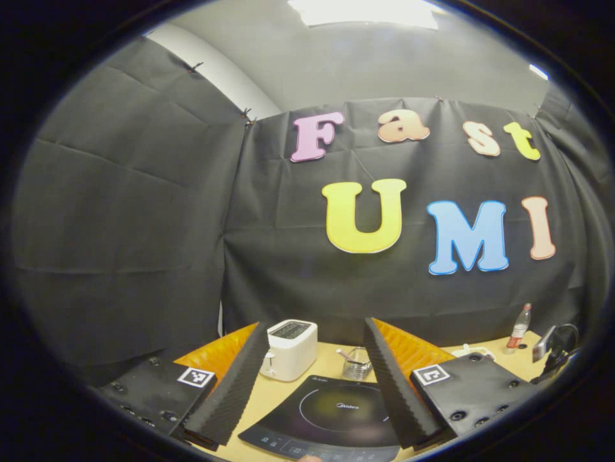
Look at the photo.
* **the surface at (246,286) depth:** 95.9 centimetres
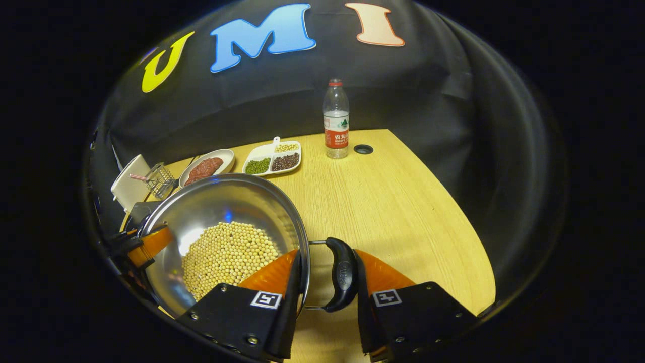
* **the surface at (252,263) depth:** 17.2 centimetres
